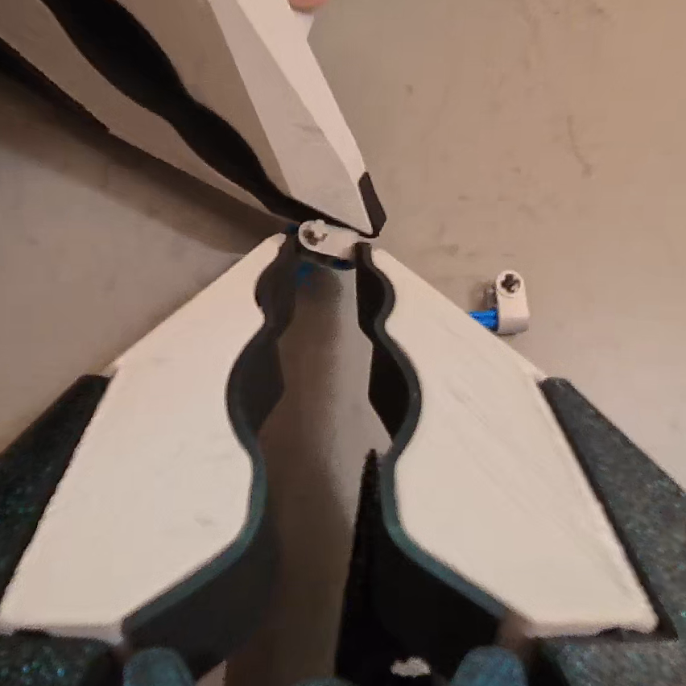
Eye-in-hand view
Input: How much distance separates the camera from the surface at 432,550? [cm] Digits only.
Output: 7.1
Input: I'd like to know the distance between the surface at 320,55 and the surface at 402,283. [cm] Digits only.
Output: 9.9
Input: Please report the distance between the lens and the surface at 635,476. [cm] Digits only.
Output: 8.0
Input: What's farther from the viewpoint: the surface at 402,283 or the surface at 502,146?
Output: surface at 502,146
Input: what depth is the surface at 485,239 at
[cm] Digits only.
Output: 17.4
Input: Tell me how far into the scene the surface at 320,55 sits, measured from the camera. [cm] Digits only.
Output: 18.2
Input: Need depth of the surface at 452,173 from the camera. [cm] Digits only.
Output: 17.7
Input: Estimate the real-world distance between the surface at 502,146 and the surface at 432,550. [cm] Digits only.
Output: 13.9
